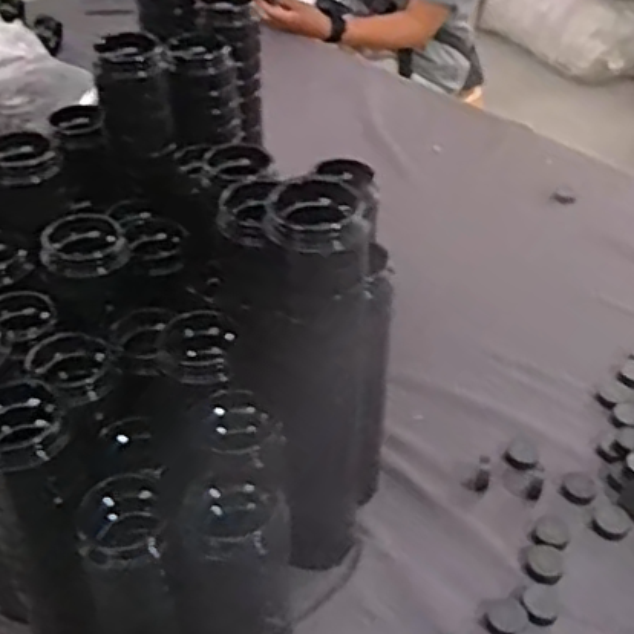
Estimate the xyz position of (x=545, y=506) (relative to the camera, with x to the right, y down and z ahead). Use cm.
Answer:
(22.2, 18.2, 80.6)

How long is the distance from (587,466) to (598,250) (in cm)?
56.4

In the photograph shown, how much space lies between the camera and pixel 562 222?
1.354 m

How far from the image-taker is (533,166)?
1.375m

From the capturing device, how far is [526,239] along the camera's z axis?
138.8 centimetres

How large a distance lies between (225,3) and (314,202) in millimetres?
406

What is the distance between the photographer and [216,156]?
0.750 metres

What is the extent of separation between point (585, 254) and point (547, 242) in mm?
67

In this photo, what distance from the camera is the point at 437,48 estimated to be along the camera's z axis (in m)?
1.845

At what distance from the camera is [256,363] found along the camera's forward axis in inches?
24.68

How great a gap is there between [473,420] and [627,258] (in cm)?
54.5

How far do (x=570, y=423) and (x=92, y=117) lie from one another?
0.578 m

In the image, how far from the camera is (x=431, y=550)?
76.4cm

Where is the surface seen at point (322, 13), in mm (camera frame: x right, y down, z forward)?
(15, -577, 1667)

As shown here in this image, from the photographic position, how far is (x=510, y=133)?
54.65 inches

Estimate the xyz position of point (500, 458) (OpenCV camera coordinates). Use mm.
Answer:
(186, 143, 847)

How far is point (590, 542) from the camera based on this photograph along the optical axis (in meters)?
0.772
